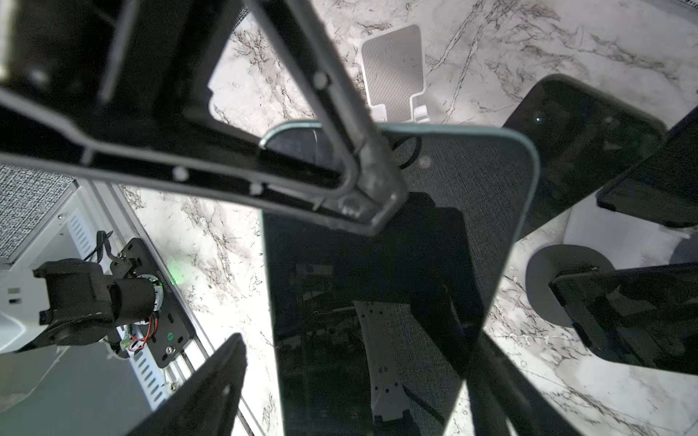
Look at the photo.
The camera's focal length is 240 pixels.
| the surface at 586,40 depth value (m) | 0.309 |
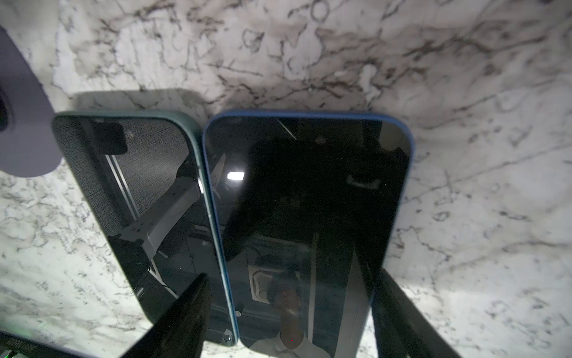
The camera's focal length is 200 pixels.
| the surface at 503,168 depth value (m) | 0.067 |
